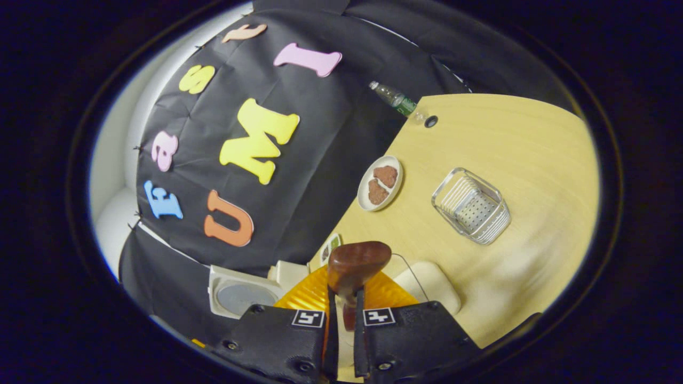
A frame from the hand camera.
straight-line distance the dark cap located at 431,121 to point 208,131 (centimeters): 96.5
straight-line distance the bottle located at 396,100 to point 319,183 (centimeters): 49.3
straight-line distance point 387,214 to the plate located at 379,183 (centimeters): 14.0
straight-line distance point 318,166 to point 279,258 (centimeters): 61.8
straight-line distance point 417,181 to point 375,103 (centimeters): 46.7
